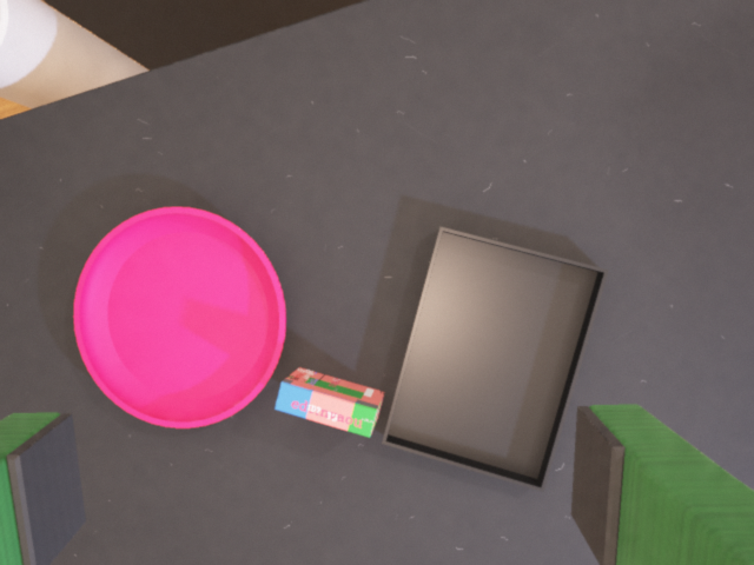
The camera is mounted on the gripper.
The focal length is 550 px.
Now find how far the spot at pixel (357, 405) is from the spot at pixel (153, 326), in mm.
174 millimeters
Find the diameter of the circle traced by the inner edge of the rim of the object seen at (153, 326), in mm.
152 millimeters
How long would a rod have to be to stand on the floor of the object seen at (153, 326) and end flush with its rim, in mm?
15 millimeters
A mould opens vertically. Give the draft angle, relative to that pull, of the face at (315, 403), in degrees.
90°
